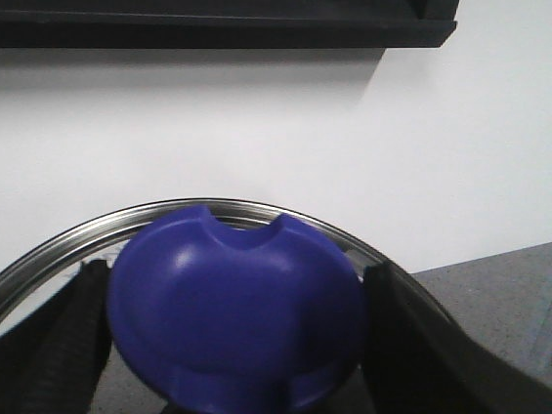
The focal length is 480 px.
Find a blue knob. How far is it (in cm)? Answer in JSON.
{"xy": [235, 321], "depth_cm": 11.6}
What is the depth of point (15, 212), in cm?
38.4
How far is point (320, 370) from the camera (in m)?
0.100
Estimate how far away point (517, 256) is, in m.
0.667
